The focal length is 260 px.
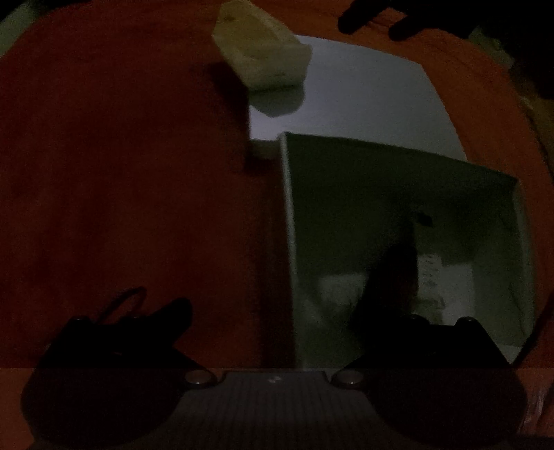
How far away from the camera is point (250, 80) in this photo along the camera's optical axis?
0.271 metres

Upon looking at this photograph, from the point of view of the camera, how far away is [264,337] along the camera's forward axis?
0.260 m

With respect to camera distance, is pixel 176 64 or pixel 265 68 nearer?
pixel 265 68

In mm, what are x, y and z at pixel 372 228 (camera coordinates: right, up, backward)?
(119, 14, -308)

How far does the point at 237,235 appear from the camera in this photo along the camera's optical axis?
0.286m

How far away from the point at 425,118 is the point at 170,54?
44.5cm

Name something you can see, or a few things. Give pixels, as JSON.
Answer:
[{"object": "open white box", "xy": [291, 225]}, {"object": "white remote", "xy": [429, 273]}]

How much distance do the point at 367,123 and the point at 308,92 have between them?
0.295ft

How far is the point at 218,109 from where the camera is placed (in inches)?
12.59

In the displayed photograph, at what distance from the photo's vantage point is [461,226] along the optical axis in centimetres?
33.2

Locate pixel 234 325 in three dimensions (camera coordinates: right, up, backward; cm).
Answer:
(-4.5, -9.1, -26.4)

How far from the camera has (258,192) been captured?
0.299 m

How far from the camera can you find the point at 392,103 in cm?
32.6

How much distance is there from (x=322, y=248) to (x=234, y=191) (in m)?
0.122

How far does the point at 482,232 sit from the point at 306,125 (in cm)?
30.1

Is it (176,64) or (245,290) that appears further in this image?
(176,64)

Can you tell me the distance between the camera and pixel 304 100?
0.303 m
